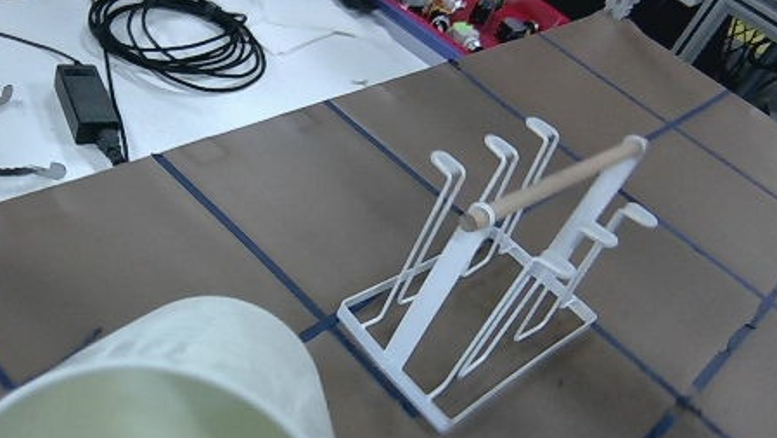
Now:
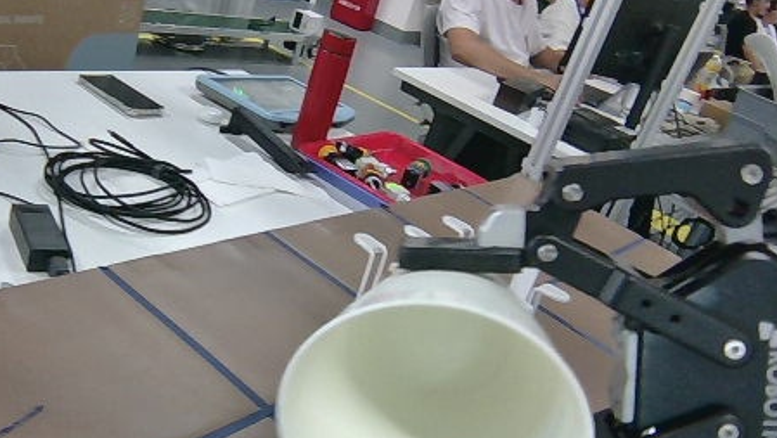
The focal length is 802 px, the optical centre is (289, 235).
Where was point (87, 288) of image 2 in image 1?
[142, 183]
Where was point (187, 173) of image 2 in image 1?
[241, 17]
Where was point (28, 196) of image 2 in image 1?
[73, 49]
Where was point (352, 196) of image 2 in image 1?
[416, 37]
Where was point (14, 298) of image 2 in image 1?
[68, 199]
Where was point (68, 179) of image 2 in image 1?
[114, 26]
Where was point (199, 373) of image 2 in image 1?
[257, 282]
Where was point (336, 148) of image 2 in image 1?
out of view
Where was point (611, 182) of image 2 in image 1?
moved
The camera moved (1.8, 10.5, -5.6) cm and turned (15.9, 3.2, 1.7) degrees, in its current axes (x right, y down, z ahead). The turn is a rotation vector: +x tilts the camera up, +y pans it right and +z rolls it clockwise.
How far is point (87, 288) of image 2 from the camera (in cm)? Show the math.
Match in image 1: (142, 183)
Lens distortion: small
Without the rotation = (142, 183) rotated by (-15.9, -3.2, -1.7) degrees = (93, 414)
Disparity in y = 414 − 288 = 126 px
Pixels from centre = 414 − 235 = 179 px
Depth = (focal length × move down − pixels from centre × move ahead) ÷ disparity = (802 × 10.5 − 179 × (-5.6)) ÷ 126 = (8421 − (-1002.4)) ÷ 126 = 9423.4 ÷ 126 = 74.8 cm
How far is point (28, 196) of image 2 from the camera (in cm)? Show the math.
Match in image 1: (73, 49)
Lens distortion: small
Without the rotation = (73, 49) rotated by (-15.9, -3.2, -1.7) degrees = (28, 281)
Disparity in y = 281 − 196 = 85 px
Pixels from centre = 281 − 235 = 46 px
Depth = (focal length × move down − pixels from centre × move ahead) ÷ disparity = (802 × 10.5 − 46 × (-5.6)) ÷ 85 = (8421 − (-257.6)) ÷ 85 = 8678.6 ÷ 85 = 102.1 cm
